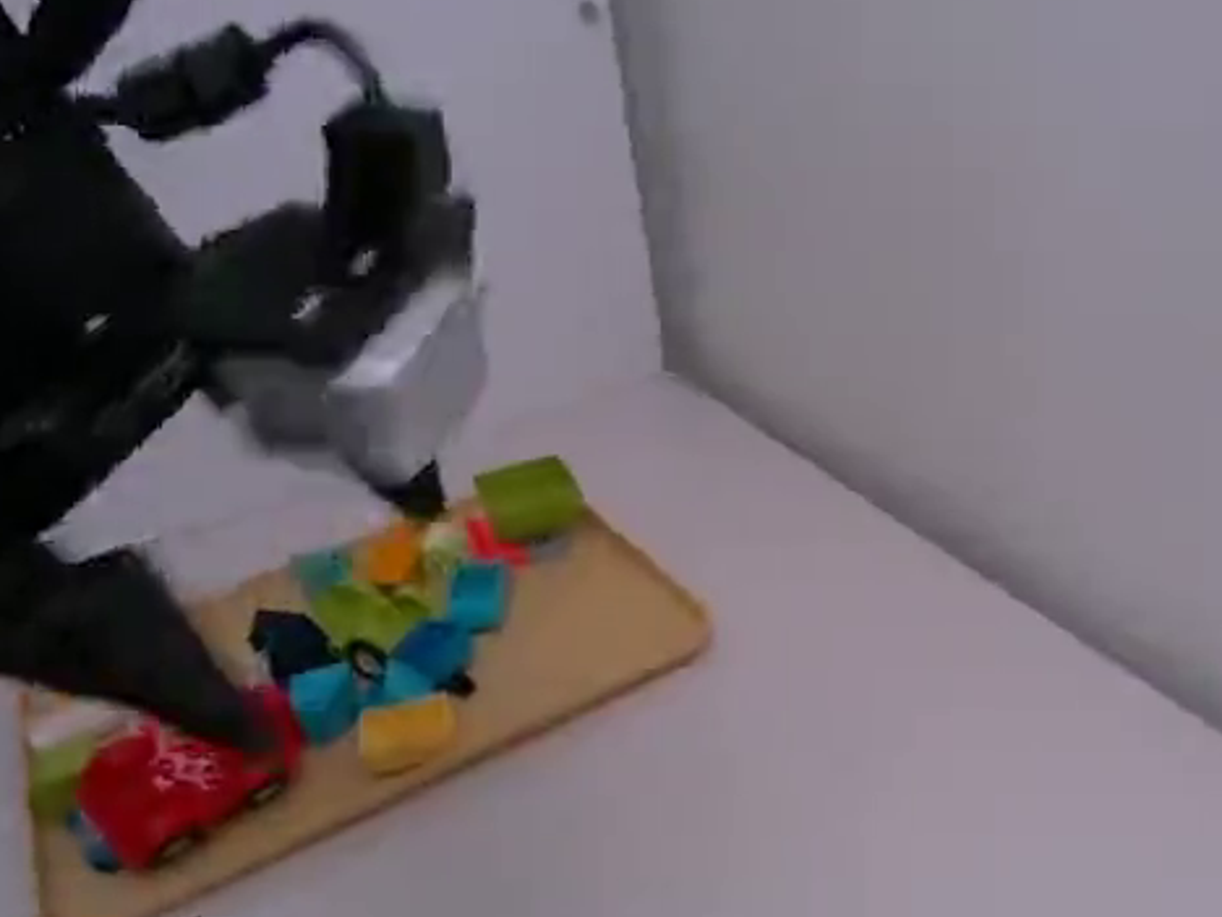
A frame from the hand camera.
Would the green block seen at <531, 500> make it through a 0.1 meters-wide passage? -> Yep.
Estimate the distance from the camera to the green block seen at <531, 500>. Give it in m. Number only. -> 0.711
